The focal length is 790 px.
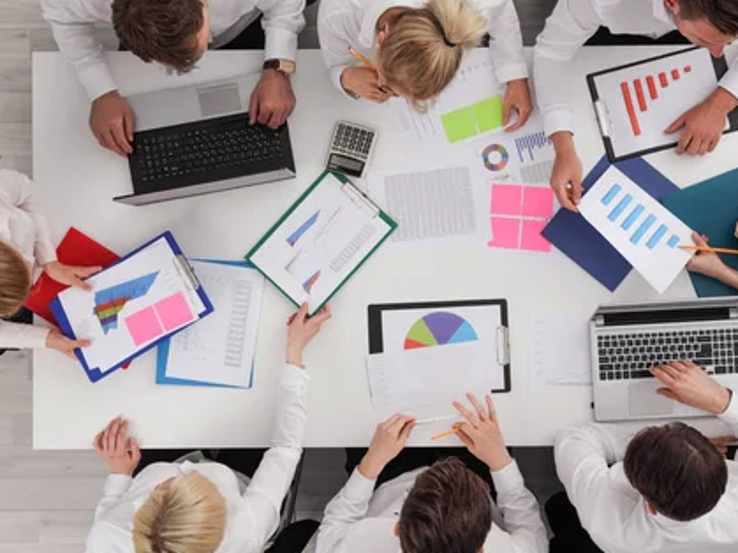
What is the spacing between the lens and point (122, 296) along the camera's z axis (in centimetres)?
195

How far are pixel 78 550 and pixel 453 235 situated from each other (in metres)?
1.73

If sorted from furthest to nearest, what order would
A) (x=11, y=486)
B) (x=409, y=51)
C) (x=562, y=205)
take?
(x=11, y=486) → (x=562, y=205) → (x=409, y=51)

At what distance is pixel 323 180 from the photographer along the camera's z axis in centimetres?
195

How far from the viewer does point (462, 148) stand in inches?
75.6

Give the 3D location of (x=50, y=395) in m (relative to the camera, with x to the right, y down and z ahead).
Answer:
(-0.77, 0.29, 2.00)

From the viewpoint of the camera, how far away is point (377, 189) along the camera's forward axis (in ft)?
6.36

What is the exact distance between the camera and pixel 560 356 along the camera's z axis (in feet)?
6.22

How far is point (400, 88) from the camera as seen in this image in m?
1.67

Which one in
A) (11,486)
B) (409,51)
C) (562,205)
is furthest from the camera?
(11,486)

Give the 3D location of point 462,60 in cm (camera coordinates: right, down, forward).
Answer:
(22, -51, 183)

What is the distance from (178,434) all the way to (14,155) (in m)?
1.32

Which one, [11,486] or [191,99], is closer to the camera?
[191,99]

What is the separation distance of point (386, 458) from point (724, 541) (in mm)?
783

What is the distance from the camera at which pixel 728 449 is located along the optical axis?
6.58ft

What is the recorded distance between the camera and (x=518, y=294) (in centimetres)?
191

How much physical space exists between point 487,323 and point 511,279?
12 cm

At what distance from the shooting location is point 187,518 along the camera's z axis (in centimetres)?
175

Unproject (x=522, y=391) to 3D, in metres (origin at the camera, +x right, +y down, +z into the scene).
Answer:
(0.37, 0.28, 1.91)

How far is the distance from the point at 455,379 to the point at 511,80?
2.42ft

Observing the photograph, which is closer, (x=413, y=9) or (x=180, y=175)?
(x=413, y=9)

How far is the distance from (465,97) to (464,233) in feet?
1.09

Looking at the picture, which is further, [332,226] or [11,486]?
[11,486]
